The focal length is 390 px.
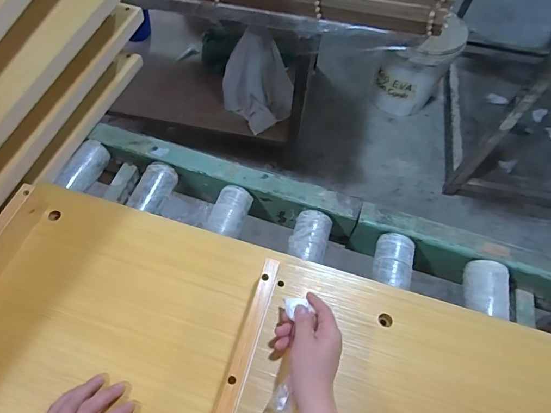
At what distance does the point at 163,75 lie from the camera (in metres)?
1.756

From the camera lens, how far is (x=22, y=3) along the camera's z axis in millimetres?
493

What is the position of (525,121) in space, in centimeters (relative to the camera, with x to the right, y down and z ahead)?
(109.2, -37.4, 182.1)

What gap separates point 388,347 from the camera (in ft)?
1.804

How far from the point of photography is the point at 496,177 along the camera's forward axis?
1.737 meters

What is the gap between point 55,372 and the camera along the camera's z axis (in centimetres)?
49.8

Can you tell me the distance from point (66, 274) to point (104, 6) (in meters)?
0.432

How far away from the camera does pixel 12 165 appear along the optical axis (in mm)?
553

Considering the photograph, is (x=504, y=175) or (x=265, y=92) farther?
(x=504, y=175)

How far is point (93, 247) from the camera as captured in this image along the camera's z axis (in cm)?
57.7

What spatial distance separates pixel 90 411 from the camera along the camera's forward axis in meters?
0.440

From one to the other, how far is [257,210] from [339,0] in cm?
56.8

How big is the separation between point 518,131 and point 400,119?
507 mm

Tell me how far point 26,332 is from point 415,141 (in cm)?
164.4

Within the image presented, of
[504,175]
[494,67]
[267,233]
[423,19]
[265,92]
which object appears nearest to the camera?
[267,233]

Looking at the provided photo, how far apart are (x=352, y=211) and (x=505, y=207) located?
3.679ft

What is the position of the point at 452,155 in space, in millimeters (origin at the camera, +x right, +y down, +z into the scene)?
(710, -206, 1652)

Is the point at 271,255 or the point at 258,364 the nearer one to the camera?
the point at 258,364

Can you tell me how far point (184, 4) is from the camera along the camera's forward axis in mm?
1053

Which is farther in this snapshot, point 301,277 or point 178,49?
point 178,49

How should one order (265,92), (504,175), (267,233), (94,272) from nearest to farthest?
(94,272)
(267,233)
(265,92)
(504,175)

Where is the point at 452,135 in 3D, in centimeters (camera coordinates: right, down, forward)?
(73.2, -29.8, 169.7)

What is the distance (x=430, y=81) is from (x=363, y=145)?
14.46 inches
